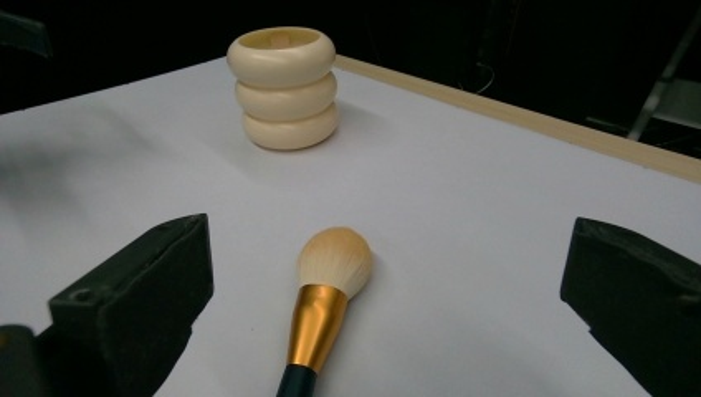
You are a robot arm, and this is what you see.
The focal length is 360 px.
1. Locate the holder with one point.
<281, 86>
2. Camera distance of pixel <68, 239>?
0.279 m
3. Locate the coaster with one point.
not found
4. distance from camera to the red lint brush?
not in view
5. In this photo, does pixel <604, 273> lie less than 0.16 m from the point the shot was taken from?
yep
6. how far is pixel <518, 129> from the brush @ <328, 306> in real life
0.303 m
